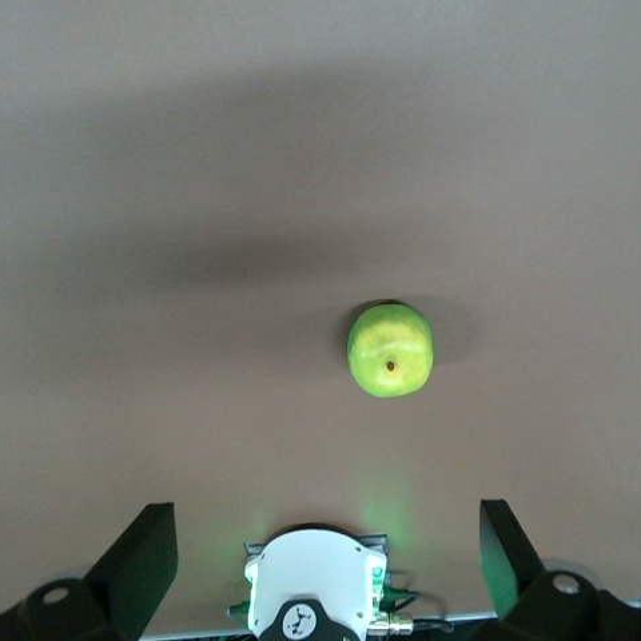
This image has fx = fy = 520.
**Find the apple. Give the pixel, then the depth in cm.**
[390, 351], 43.8 cm

